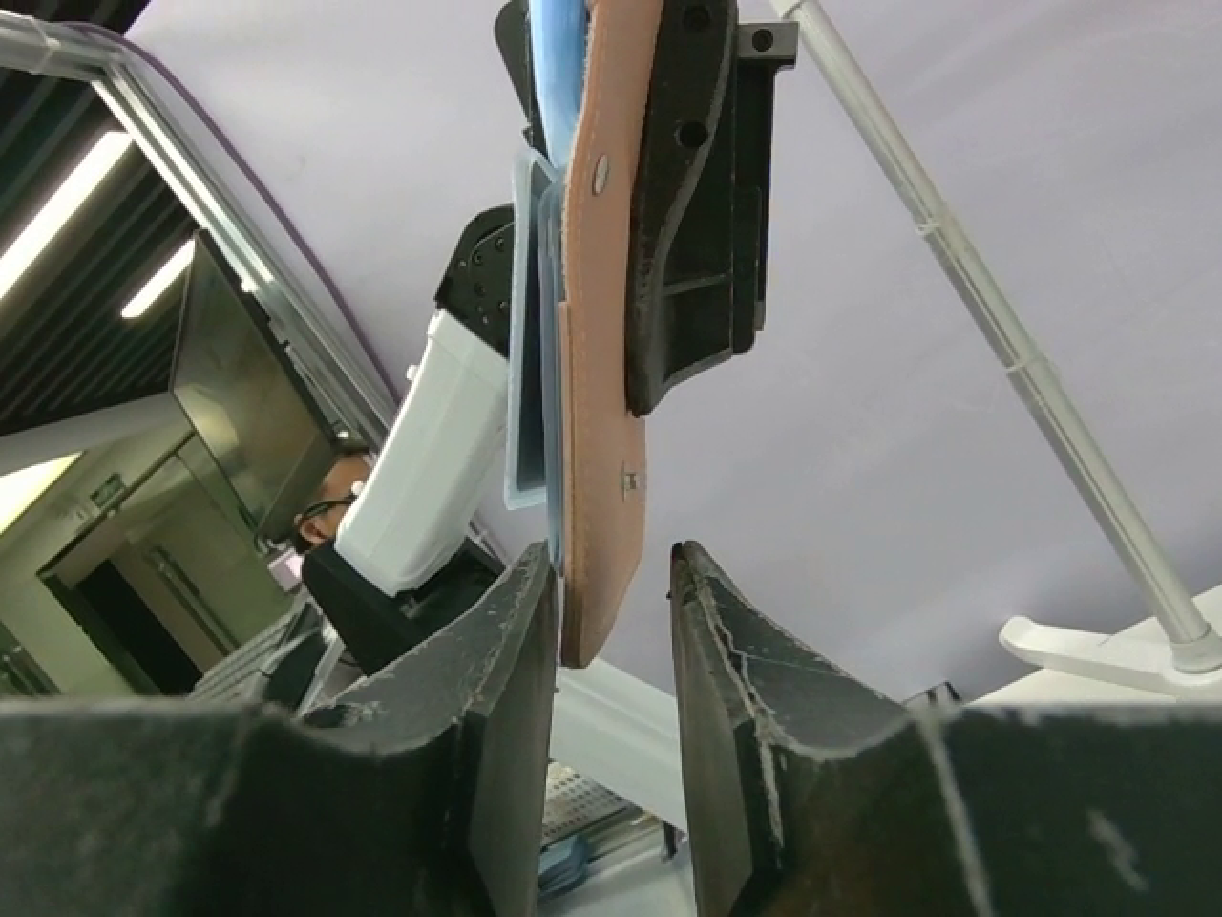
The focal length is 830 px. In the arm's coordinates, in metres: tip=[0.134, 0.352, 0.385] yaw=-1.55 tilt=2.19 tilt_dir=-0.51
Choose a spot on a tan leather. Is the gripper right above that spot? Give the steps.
Tan leather: pixel (606, 476)
Where the gripper would land: (613, 554)
Error right in the picture ≈ 0.005 m
Error up in the picture ≈ 0.019 m
Picture right, in the arm's axes = (cos(yaw), sin(yaw)) = (cos(-1.55), sin(-1.55)) = (0.021, -1.000)
Picture up, in the arm's axes = (-sin(yaw), cos(yaw)) = (1.000, 0.021)
Move = error right * picture right + error up * picture up = 0.005 * (0.021, -1.000) + 0.019 * (1.000, 0.021) = (0.019, -0.005) m
New position = tip + move = (0.134, 0.352) + (0.019, -0.005) = (0.153, 0.347) m
Distance to move = sqrt(0.019^2 + (-0.005)^2) = 0.01965 m
Lined up (within 0.02 m)? 0.01965 < 0.02, so yes
